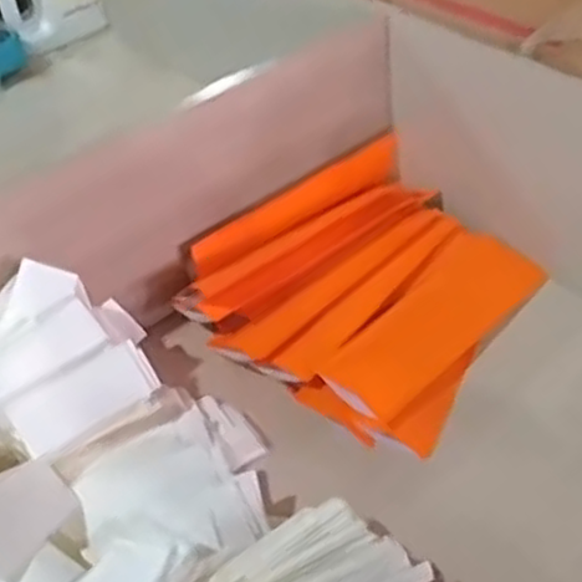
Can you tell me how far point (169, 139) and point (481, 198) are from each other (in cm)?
32.9

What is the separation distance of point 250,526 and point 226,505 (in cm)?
2.3

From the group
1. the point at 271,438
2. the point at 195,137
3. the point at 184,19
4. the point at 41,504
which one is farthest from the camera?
the point at 184,19

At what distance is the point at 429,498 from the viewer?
2.215 ft

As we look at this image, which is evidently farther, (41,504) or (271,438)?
(271,438)

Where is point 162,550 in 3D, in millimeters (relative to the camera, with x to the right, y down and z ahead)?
(-87, 174, 570)

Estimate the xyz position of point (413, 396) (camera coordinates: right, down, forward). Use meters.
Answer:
(0.109, 0.093, 0.753)

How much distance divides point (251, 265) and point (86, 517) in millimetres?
267

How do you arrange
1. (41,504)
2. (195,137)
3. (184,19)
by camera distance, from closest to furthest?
(41,504)
(195,137)
(184,19)

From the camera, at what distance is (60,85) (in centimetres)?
116.3

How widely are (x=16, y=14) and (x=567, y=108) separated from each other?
2.564 feet

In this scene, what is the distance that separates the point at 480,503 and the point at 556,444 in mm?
87

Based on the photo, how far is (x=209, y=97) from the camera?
82.0 centimetres

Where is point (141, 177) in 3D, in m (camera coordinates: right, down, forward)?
(-0.141, -0.107, 0.808)

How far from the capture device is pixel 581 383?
745 millimetres

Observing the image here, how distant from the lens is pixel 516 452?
0.706 metres

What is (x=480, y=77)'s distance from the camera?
809 millimetres

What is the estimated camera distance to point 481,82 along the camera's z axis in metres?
0.812

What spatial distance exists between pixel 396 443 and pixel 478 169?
0.325 meters

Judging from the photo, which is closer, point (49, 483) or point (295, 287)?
point (49, 483)

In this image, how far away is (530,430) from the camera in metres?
0.718

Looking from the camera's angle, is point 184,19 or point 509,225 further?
point 184,19

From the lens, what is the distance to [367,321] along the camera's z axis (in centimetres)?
78.5
